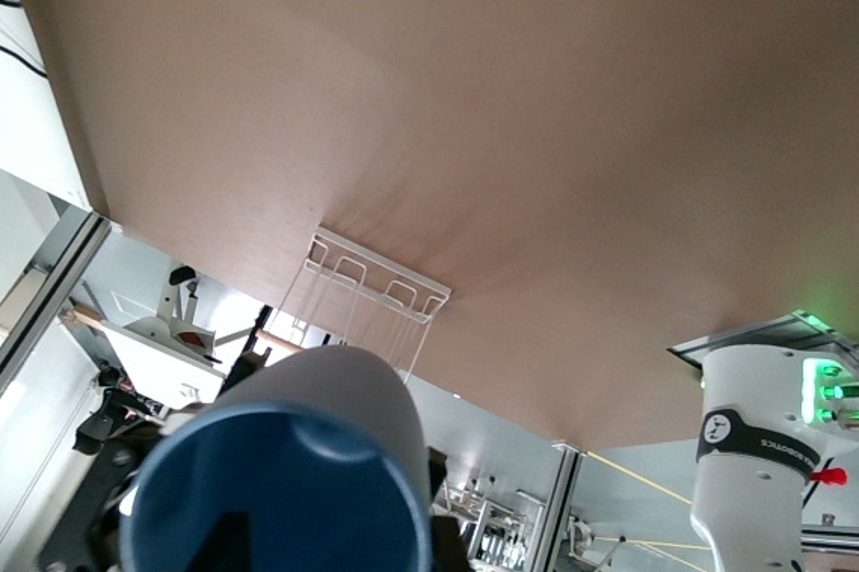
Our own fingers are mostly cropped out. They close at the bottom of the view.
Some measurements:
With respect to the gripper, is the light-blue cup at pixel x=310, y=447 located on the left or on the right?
left
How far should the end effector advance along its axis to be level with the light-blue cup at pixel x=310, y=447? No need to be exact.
roughly 7 centimeters
